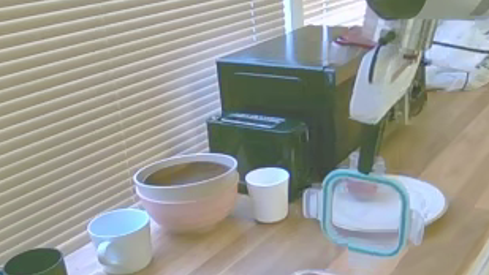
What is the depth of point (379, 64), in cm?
68.8
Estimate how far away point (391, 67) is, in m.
0.698
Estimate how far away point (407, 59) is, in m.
0.743
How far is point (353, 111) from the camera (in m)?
0.712
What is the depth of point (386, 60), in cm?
68.9
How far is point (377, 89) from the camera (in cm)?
69.3
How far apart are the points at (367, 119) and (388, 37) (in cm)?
9.5
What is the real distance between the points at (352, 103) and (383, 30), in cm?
9.4
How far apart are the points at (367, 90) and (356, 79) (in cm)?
1.8
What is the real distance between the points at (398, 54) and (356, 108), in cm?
8.2
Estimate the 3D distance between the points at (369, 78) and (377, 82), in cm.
1.1
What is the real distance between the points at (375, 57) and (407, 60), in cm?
8.2
